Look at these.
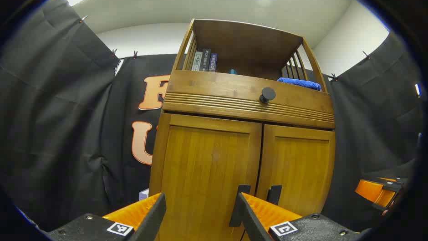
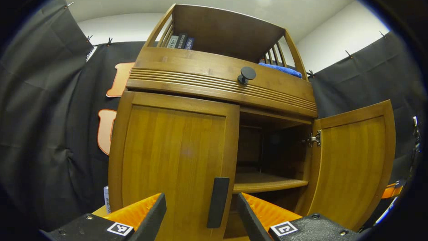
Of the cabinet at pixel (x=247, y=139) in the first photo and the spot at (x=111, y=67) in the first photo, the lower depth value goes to the cabinet at pixel (x=247, y=139) in the first photo.
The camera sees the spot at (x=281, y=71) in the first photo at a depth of 34 inches.
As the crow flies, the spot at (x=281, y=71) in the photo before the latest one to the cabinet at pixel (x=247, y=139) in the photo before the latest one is 30 inches.
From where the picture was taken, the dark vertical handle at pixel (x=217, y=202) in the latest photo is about 10 inches away.
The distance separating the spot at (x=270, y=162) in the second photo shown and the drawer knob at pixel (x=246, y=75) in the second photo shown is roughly 18 inches.
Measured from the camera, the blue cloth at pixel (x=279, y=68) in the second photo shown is 17 inches away.
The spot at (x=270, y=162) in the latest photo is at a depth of 23 inches.
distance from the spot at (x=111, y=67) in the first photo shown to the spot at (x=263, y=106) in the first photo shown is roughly 48 inches
